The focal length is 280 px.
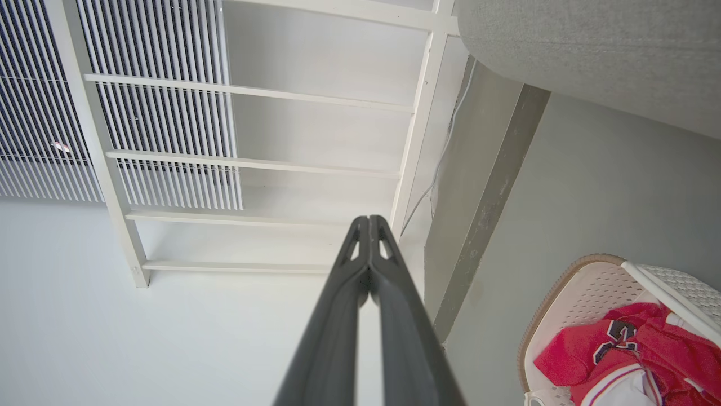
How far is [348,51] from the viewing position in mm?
870

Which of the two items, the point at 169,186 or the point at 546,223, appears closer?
the point at 546,223

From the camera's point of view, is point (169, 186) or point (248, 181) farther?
point (248, 181)

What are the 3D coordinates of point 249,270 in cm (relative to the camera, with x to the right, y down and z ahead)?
(-39.7, 24.4, 98.0)

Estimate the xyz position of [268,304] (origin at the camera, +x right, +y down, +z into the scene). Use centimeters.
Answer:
(-32.9, 36.6, 97.8)

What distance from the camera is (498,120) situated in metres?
0.674

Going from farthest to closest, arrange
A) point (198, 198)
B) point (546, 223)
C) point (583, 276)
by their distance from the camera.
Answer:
point (198, 198)
point (546, 223)
point (583, 276)

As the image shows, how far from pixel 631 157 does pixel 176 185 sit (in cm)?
112.2

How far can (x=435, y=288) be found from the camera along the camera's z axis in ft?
3.184

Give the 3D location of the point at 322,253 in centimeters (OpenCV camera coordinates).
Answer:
(-14.6, 19.5, 105.0)

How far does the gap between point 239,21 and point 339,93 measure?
36.0 cm

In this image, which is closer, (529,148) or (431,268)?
(529,148)

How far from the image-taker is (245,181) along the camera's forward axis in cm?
104.3

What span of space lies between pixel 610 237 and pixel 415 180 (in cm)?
66.5

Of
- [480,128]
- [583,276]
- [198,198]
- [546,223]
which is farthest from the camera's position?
[198,198]

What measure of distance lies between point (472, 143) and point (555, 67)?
587 mm

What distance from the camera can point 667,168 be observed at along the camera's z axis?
37.4cm

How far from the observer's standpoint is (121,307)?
912 mm

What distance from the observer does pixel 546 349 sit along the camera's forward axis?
44.0 cm

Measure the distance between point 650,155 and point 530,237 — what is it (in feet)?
0.953

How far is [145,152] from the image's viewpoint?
745mm

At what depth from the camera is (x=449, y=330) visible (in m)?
0.991

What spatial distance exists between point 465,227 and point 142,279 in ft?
3.575
